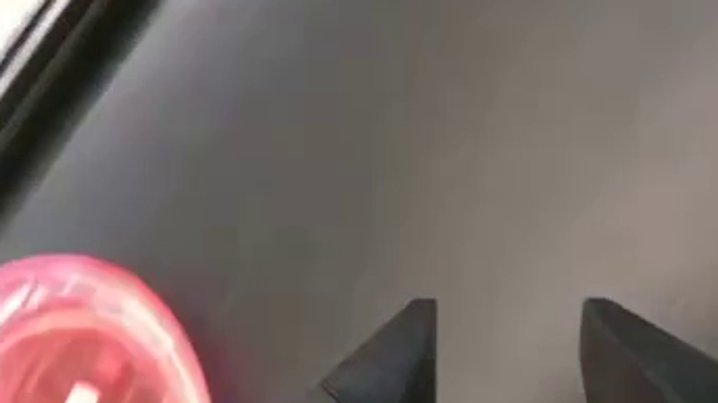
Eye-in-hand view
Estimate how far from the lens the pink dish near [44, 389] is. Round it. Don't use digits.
twenty-six centimetres
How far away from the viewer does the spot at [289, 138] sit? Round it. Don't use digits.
twenty-five centimetres
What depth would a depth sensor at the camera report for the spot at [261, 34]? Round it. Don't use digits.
twenty-seven centimetres
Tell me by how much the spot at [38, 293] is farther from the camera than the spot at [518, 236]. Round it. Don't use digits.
seven centimetres
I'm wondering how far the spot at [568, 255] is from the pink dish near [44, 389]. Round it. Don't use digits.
nineteen centimetres
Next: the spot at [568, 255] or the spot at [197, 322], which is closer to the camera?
the spot at [568, 255]
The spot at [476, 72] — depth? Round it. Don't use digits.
twenty-three centimetres
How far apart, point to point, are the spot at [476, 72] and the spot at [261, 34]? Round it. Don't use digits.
nine centimetres
